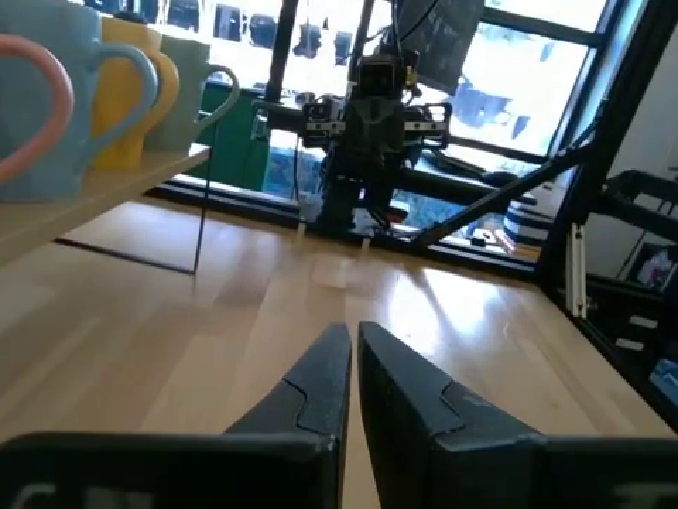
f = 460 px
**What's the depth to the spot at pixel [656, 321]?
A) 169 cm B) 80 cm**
B

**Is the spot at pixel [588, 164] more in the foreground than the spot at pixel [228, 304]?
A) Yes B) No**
B

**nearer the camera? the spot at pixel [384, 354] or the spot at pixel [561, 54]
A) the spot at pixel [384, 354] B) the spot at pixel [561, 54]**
A

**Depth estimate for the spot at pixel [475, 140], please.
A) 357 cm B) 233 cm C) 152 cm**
A

